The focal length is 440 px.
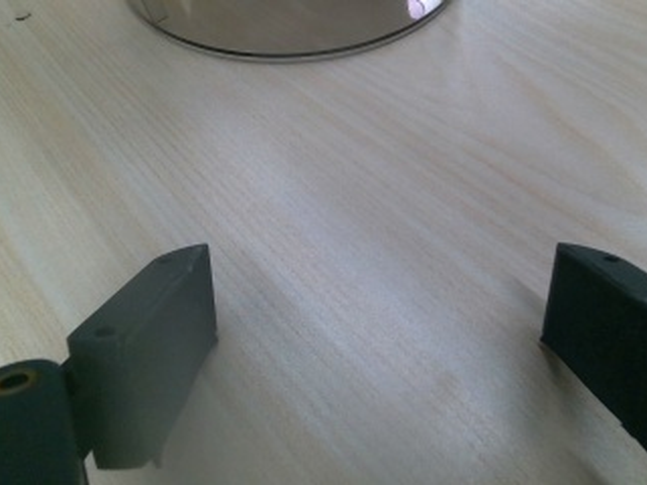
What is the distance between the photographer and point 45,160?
13.4 centimetres

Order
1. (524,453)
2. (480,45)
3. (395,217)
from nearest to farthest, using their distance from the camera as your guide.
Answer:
(524,453) < (395,217) < (480,45)

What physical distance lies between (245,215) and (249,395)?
48 mm

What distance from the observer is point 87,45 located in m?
0.159

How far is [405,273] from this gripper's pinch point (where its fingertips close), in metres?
0.008

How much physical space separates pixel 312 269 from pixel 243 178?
0.117 ft

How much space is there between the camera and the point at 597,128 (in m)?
0.131

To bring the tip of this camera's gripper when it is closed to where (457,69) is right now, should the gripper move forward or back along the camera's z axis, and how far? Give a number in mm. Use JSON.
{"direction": "forward", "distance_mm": 34}

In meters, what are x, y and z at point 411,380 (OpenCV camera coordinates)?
(0.020, 0.031, 0.098)

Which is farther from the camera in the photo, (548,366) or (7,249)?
(7,249)

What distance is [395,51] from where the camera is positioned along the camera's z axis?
5.97 inches

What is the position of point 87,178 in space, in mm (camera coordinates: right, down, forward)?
(-68, -18, 130)

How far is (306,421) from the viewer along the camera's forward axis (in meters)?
0.095

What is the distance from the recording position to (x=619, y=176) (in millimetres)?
122

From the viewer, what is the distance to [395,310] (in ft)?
0.347

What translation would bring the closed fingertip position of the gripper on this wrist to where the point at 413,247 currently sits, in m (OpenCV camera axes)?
(0.010, -0.005, 0.002)

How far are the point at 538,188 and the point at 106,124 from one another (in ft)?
0.433

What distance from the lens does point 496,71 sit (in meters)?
0.145

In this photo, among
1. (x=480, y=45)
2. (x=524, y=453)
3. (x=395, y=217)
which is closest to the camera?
(x=524, y=453)

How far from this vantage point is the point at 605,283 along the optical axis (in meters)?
0.070

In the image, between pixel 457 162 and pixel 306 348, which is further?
pixel 457 162

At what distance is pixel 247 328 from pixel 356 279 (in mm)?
29

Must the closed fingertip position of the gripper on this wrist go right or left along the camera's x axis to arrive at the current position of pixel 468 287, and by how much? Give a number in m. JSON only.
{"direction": "right", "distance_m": 0.023}

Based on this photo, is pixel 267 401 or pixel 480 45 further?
pixel 480 45

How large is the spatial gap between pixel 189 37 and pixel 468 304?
13.0 cm

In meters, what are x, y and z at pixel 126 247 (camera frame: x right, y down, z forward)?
(-0.052, 0.001, 0.118)

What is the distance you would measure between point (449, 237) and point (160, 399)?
7.9 centimetres
